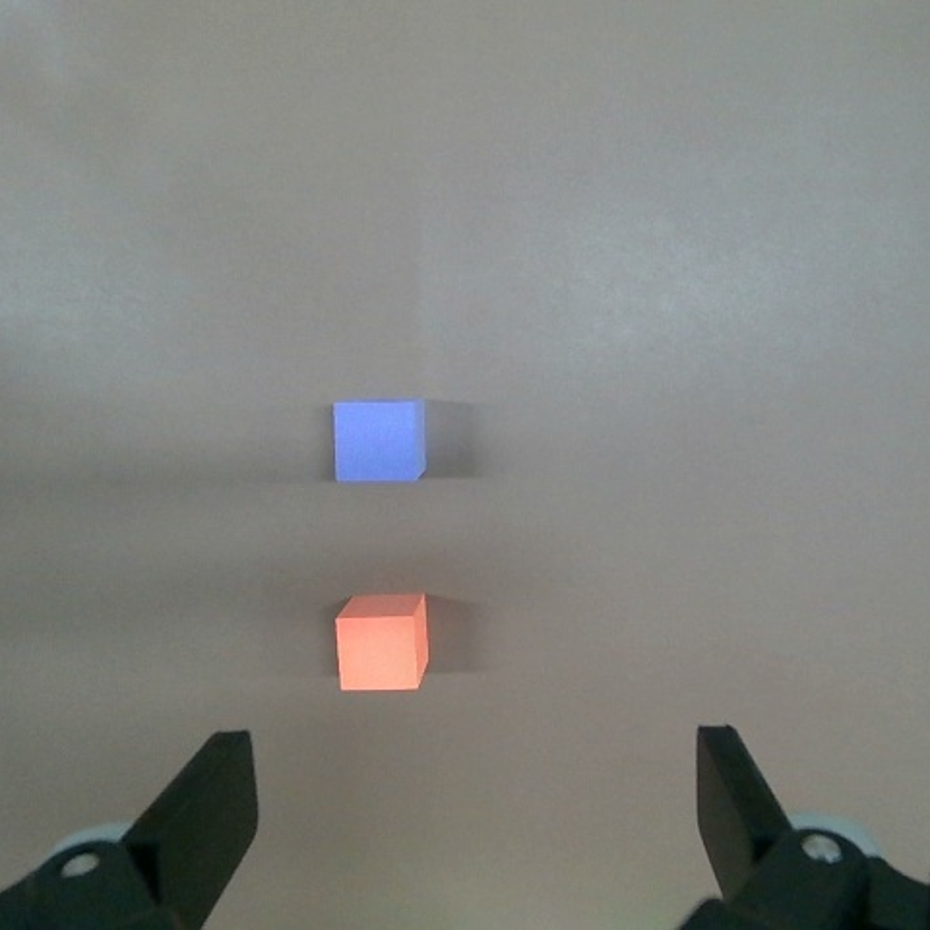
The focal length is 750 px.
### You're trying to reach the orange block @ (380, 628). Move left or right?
Left.

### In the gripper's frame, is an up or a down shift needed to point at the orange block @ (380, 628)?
Down.

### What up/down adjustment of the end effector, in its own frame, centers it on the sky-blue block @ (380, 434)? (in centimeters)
3.8 cm up.

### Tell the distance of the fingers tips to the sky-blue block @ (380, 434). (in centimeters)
41.7 cm.

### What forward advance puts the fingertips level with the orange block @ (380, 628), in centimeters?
41.3 cm.

